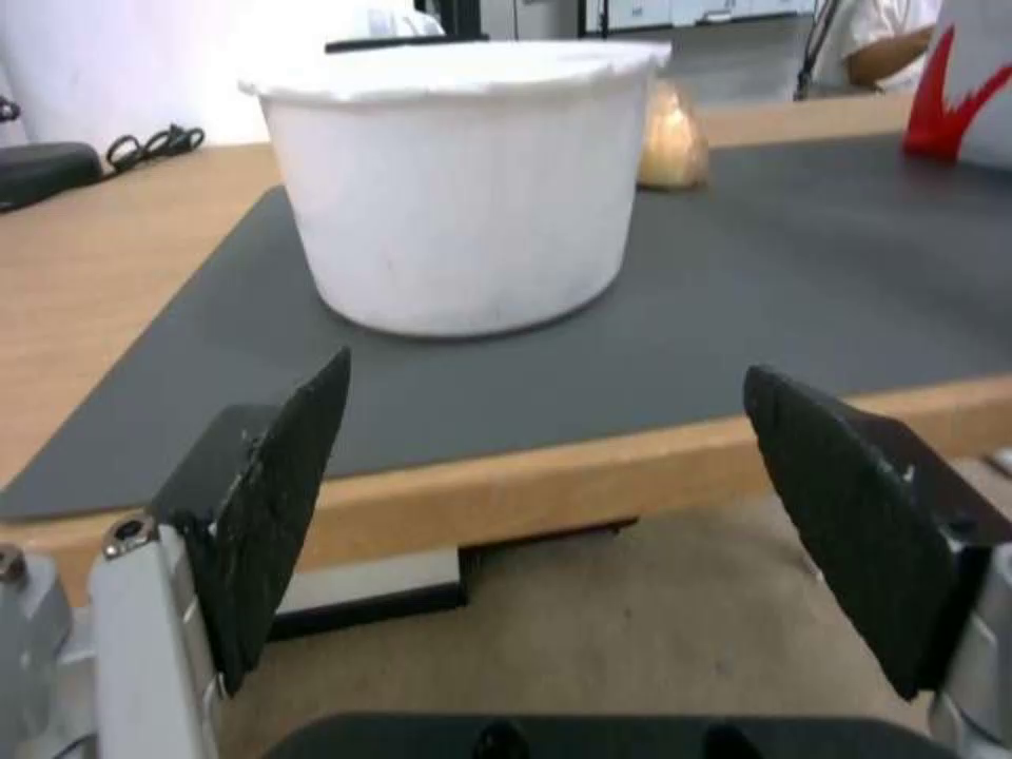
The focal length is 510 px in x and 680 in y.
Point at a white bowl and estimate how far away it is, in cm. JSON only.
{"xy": [459, 175], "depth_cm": 20.7}
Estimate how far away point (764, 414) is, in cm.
11.9
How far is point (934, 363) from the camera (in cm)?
22.3
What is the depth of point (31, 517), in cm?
17.4
